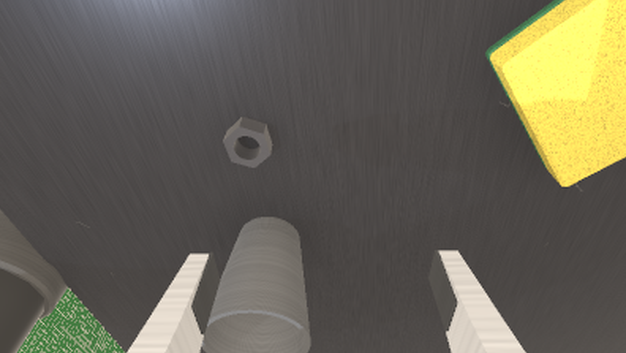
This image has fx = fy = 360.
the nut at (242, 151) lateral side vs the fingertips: left
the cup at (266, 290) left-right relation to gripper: left
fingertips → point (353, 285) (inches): 8
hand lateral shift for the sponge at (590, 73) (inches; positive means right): +5
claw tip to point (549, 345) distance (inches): 16
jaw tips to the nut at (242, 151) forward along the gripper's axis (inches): 5
